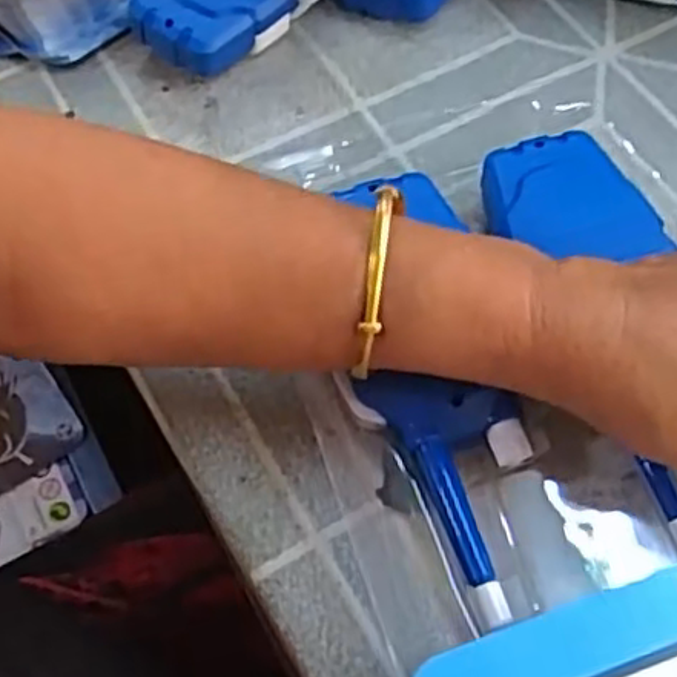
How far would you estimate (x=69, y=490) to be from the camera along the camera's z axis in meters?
0.650

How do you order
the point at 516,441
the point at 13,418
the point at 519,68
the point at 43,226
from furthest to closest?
1. the point at 13,418
2. the point at 519,68
3. the point at 516,441
4. the point at 43,226

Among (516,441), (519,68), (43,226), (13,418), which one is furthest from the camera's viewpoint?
(13,418)

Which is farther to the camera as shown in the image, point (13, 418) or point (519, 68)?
point (13, 418)

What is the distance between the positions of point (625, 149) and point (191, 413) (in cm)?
22.6

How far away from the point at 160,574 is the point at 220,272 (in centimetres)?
20.9

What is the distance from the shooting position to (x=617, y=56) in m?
0.446

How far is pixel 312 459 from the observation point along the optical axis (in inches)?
13.55

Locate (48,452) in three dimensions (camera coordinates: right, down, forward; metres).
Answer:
(-0.204, 0.080, 0.654)

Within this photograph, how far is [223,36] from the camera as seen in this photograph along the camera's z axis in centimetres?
41.9

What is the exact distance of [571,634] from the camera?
28.5 centimetres

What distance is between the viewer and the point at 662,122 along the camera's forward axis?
1.398 feet

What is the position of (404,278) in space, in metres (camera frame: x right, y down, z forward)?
(0.020, -0.018, 0.284)

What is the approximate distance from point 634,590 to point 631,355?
74mm

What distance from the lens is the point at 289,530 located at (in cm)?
33.3

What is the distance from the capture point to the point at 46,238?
0.893ft

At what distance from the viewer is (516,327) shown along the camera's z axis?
282 millimetres

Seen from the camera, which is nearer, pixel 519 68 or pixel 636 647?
pixel 636 647

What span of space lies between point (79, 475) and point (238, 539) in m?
0.353

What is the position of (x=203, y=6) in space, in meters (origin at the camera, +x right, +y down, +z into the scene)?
(-0.062, -0.152, 0.423)

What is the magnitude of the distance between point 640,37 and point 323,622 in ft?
1.040

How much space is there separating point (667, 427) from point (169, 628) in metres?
0.252
